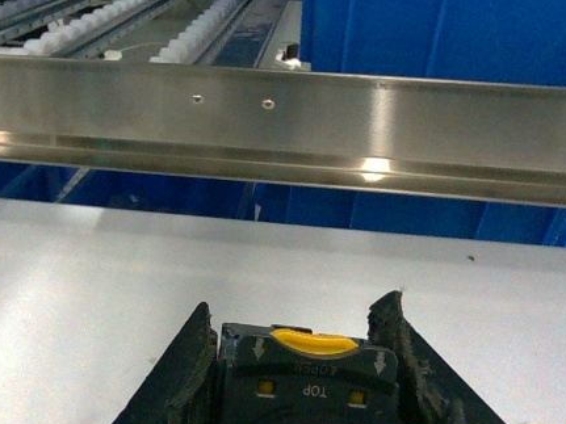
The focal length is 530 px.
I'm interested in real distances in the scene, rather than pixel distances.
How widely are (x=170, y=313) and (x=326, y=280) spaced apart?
14.2cm

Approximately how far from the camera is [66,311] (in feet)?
1.43

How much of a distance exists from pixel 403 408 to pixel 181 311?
38.3 cm

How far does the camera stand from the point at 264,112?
1.368ft

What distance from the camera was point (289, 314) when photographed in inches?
17.66

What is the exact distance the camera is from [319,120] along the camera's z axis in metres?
0.42

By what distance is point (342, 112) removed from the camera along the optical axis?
0.41 metres

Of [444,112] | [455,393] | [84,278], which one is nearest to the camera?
[455,393]

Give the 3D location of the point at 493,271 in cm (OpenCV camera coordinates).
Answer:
(19.3, 5.4, 50.0)

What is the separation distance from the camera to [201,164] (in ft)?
1.47

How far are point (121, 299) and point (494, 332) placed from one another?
1.033 ft

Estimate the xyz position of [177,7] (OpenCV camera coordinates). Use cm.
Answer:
(-17.4, -34.1, 85.3)

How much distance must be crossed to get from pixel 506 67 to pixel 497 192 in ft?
0.34

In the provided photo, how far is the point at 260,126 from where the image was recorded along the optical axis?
426mm

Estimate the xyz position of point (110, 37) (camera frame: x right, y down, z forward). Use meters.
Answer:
(-0.234, -0.238, 0.694)

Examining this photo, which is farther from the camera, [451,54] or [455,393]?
[451,54]

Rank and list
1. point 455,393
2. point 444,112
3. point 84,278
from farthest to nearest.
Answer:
point 84,278, point 444,112, point 455,393

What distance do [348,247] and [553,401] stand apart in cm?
20.4

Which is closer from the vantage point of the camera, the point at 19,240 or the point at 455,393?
the point at 455,393

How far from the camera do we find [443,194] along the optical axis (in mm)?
449

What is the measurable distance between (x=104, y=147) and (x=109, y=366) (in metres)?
0.18

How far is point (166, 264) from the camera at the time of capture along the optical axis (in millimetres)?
484

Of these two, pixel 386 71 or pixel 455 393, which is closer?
pixel 455 393
